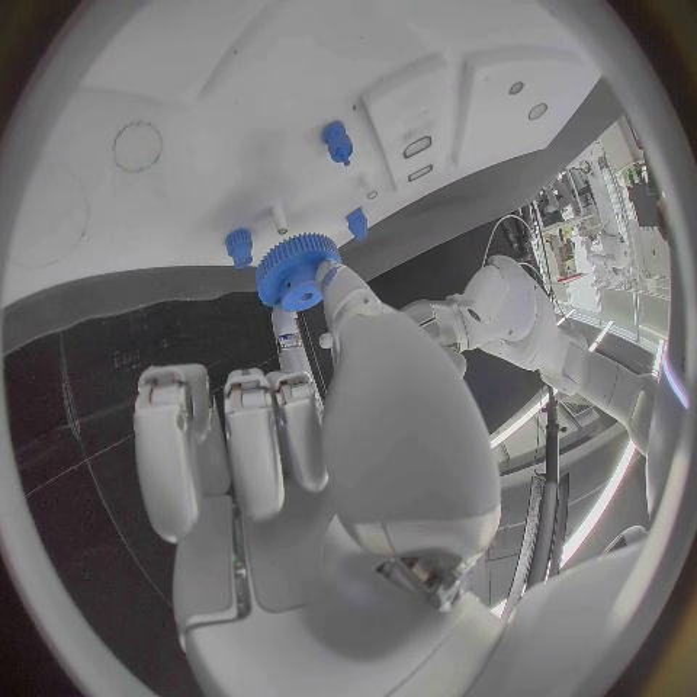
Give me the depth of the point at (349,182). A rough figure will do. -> 6 inches
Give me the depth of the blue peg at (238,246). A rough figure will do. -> 5 inches
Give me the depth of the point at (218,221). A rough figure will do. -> 4 inches
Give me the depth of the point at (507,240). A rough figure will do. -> 23 inches
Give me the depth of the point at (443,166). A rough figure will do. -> 6 inches
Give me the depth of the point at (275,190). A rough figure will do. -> 5 inches
